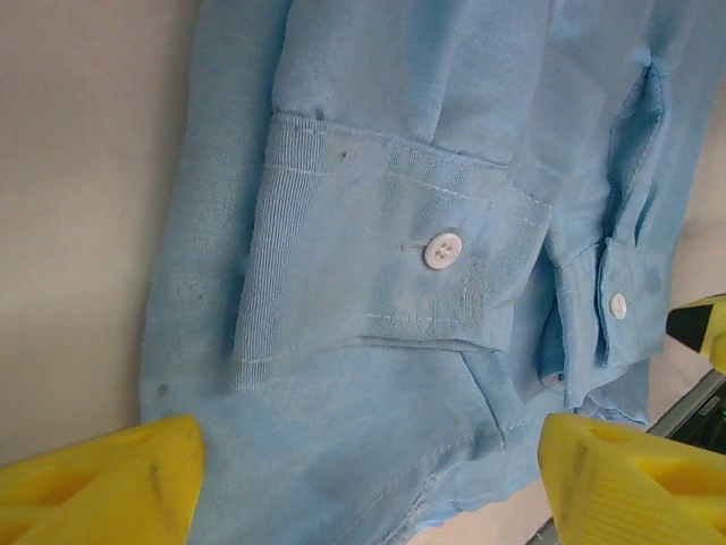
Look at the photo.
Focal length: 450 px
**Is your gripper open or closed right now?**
It's open.

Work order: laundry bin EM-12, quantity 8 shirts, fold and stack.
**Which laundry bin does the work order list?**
Bin EM-12.

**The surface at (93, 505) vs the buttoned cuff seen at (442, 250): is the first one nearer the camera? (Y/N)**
Y.

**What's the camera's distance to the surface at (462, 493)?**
6.7 in.

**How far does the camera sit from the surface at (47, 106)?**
2.9 in.

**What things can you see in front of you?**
I can see a light blue shirt with white buttons on a pale surface, my yellow gripper fingers, and part of a yellow and black object at the right edge.

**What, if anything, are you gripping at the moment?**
I'm not gripping anything; there is nothing clamped between my yellow fingers.

